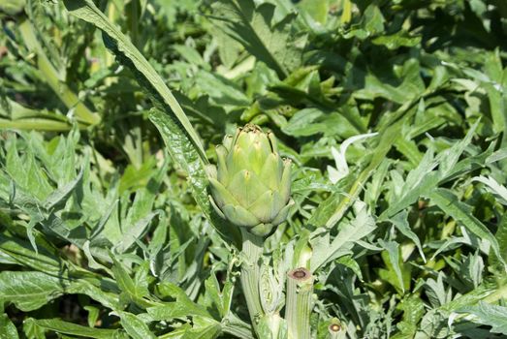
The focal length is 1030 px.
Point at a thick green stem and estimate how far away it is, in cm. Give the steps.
Location: (54, 78)
Endpoints: (19, 25), (90, 124)
Span in pixels = sqrt((90 - 19)^2 + (124 - 25)^2) = 122 px
Actual span: about 17.6 cm
Depth = focal length * actual span / span in pixels = 1030 * 17.6 / 122 = 148.6 cm
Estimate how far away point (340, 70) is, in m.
1.424
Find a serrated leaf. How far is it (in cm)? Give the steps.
Location: (463, 216)
Endpoints: (433, 190), (504, 261)
Span in pixels = sqrt((504 - 433)^2 + (261 - 190)^2) = 100 px
Actual span: about 10.9 cm
Depth = focal length * actual span / span in pixels = 1030 * 10.9 / 100 = 112.3 cm
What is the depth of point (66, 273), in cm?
119.6
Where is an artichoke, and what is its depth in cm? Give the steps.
Location: (251, 181)
Endpoints: (242, 128), (260, 235)
Span in pixels = sqrt((260 - 242)^2 + (235 - 128)^2) = 109 px
Actual span: about 10.1 cm
Depth = focal length * actual span / span in pixels = 1030 * 10.1 / 109 = 95.4 cm
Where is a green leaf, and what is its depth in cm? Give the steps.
Location: (192, 171)
Endpoints: (155, 108), (237, 242)
Span in pixels = sqrt((237 - 155)^2 + (242 - 108)^2) = 157 px
Actual span: about 16.2 cm
Depth = focal length * actual span / span in pixels = 1030 * 16.2 / 157 = 106.3 cm
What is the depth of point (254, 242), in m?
1.011
